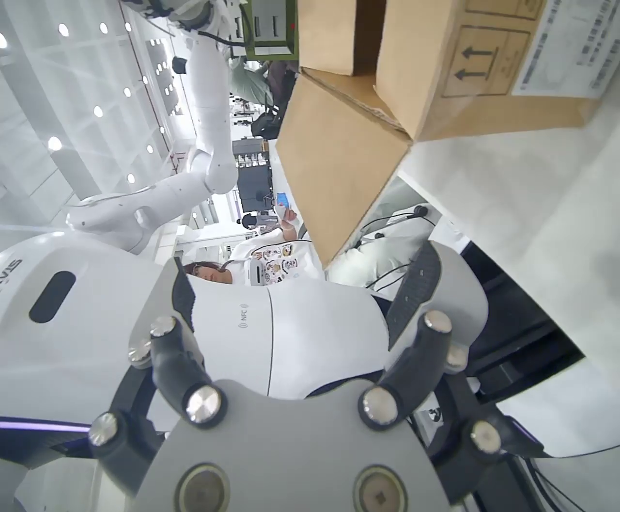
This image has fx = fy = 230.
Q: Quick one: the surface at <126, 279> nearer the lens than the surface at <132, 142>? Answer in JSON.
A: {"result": true}
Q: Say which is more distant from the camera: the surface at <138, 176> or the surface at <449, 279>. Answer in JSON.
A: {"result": "surface at <138, 176>"}
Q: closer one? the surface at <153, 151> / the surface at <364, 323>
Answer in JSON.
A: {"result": "surface at <364, 323>"}
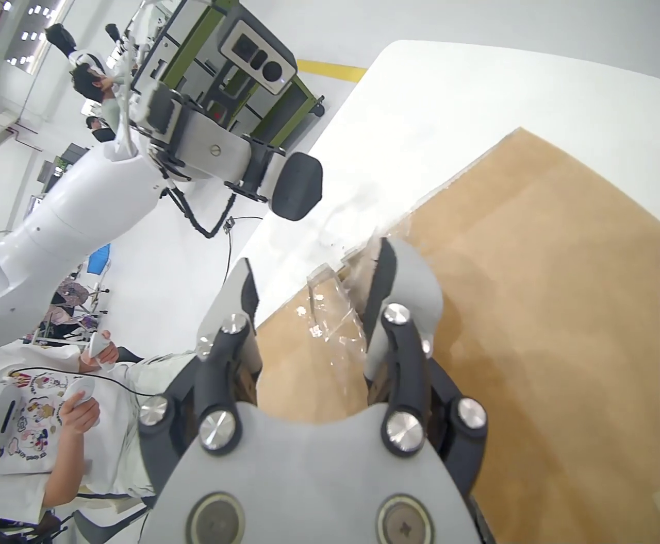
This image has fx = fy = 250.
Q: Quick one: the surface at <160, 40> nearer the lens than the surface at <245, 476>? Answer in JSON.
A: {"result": false}
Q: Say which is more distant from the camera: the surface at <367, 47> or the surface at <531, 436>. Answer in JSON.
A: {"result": "surface at <367, 47>"}
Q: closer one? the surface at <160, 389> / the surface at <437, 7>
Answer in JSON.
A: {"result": "surface at <160, 389>"}
